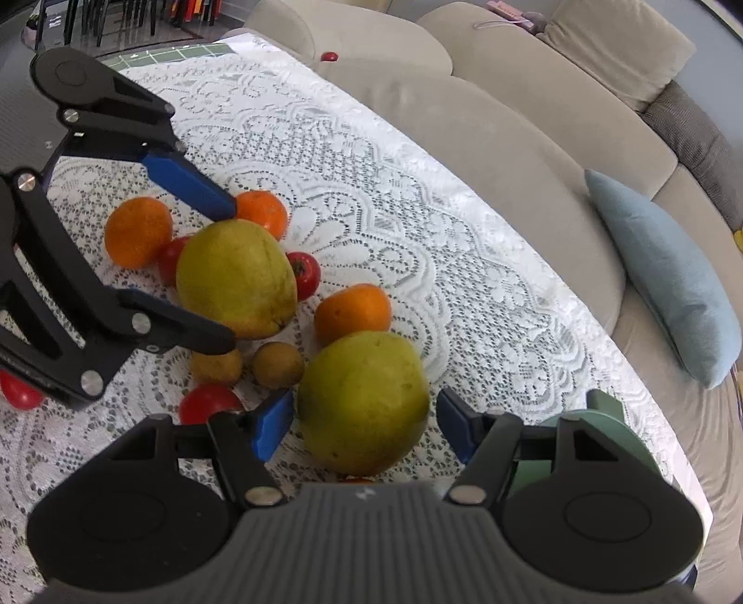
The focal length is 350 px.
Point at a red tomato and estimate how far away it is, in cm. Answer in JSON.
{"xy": [305, 267], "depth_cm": 20.6}
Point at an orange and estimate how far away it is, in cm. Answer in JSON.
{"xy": [140, 227], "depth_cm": 16.9}
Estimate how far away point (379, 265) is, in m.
0.270
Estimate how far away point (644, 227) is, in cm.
44.3
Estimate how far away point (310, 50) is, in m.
0.581
